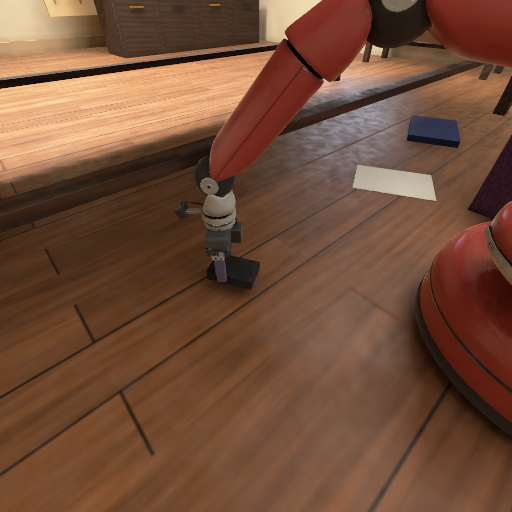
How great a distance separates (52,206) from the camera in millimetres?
426

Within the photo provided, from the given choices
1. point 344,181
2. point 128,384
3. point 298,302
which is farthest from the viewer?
point 344,181

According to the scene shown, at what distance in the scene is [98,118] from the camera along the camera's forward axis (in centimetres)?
164.5

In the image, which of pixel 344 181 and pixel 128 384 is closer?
pixel 128 384

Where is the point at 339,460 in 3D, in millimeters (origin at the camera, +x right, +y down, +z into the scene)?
(128, 313, 437)

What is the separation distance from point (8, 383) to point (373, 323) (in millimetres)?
721

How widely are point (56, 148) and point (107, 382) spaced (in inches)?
49.87

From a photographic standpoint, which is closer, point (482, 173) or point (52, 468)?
point (52, 468)

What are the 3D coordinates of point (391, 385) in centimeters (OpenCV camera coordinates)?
(24.7, 23.6, 52.0)

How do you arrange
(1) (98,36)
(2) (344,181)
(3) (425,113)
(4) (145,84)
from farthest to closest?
1. (1) (98,36)
2. (4) (145,84)
3. (3) (425,113)
4. (2) (344,181)

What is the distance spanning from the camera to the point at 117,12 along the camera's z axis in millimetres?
2924

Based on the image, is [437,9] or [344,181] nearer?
[437,9]

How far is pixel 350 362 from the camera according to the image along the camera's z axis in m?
0.553

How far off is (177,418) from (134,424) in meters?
0.070

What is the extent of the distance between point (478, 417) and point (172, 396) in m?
0.524

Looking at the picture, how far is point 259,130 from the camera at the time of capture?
42.0 cm

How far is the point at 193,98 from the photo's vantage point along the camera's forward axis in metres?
1.953

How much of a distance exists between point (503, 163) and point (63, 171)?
1.525m

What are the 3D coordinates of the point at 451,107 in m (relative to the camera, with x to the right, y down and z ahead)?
(1.217, -0.925, 1.778)

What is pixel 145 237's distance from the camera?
83.9 cm

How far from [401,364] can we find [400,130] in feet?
4.446

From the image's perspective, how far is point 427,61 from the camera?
2956 millimetres

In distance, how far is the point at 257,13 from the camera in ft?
12.840
